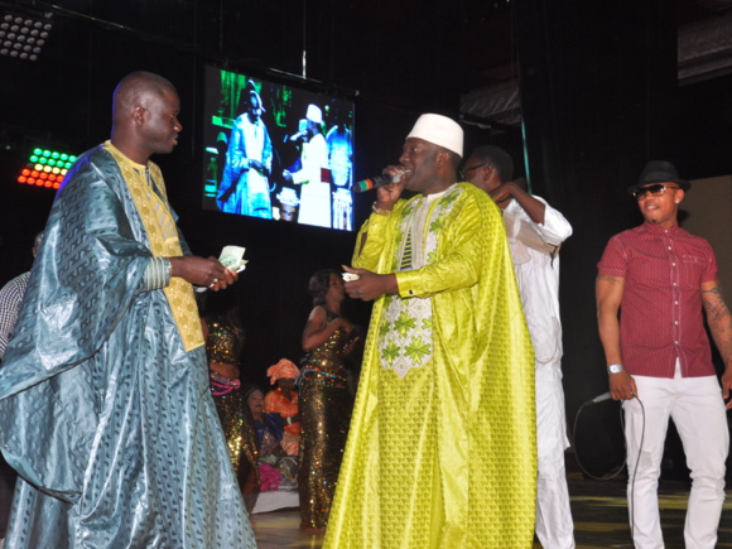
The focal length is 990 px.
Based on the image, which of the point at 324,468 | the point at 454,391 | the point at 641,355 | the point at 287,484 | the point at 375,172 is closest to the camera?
the point at 454,391

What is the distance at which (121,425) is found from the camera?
301 cm

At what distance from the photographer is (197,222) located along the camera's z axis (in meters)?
10.9

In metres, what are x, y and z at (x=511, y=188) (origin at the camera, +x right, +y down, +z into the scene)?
(0.69, -0.41, 4.70)

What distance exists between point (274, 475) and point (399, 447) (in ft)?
15.8

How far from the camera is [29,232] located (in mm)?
10288

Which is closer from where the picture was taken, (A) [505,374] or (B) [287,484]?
(A) [505,374]

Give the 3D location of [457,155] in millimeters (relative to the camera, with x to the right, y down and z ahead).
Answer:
(365, -473, 3933)

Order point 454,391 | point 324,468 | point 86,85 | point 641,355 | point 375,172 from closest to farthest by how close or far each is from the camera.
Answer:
point 454,391 → point 641,355 → point 324,468 → point 86,85 → point 375,172

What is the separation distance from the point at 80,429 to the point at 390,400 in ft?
3.74

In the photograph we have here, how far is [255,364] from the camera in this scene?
484 inches

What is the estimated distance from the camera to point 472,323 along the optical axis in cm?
368

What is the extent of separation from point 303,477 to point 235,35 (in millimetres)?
5839

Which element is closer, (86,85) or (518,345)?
(518,345)

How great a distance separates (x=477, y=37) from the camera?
1252 cm

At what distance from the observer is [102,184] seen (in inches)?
123

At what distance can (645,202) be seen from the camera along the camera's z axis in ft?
15.2

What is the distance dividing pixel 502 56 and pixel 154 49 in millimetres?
4991

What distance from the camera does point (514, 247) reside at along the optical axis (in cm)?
488

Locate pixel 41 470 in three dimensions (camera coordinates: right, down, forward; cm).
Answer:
(-97, 59, 296)

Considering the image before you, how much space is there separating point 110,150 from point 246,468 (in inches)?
152

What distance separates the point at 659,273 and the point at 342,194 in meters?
7.06

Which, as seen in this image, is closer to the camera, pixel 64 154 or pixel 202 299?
pixel 202 299
